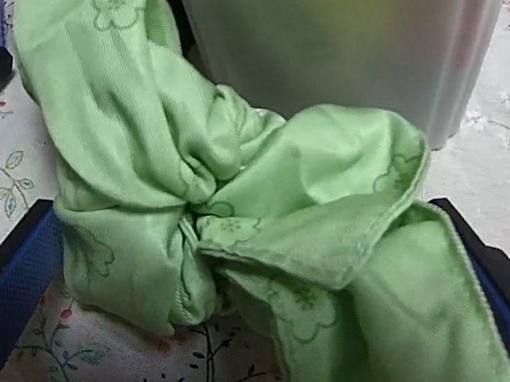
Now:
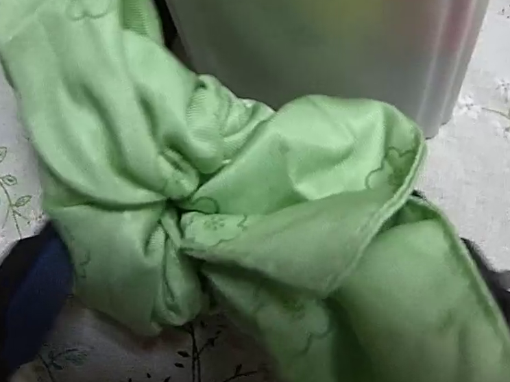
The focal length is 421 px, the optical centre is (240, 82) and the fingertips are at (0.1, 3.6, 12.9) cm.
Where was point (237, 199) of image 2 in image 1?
[251, 203]
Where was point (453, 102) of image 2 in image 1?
[460, 115]
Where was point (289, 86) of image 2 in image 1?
[303, 97]
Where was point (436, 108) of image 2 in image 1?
[445, 121]
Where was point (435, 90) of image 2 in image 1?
[444, 104]
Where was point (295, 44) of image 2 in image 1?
[310, 57]
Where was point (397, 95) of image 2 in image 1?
[407, 107]
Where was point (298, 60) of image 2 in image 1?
[313, 73]
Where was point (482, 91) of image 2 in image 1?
[488, 105]
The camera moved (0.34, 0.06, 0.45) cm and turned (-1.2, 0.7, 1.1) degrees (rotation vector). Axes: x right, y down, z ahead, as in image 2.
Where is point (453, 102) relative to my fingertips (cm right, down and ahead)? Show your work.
In image 1: (460, 115)
Lens distortion: too large to triangulate
Estimated depth ≈ 12.8 cm
Right of the camera ≈ 7.1 cm
Down from the camera ≈ 0.7 cm
Offset = (right, down, depth) - fingertips = (7.1, 0.7, 12.8) - (0.1, 3.6, 12.9) = (7.0, -2.9, -0.1) cm
Would the fingertips close on that exact spot? no
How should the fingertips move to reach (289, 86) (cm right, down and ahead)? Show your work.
In image 1: (303, 97)
Lens distortion: small
Corrected for the turn = (303, 97) rotated by (1.2, -0.7, -1.1) degrees = (298, 87)
Parallax in x = 298 - 289 = 9 px, too small to triangulate
Estimated depth ≈ 12.4 cm
Right of the camera = (x - centre x) * depth / focal length = (289 - 240) * 12.4 / 421 = 1.4 cm
Down from the camera = (y - centre y) * depth / focal length = (86 - 82) * 12.4 / 421 = 0.1 cm
Offset = (right, down, depth) - fingertips = (1.4, 0.1, 12.4) - (0.1, 3.6, 12.9) = (1.3, -3.5, -0.5) cm
Would the fingertips close on that exact spot? no
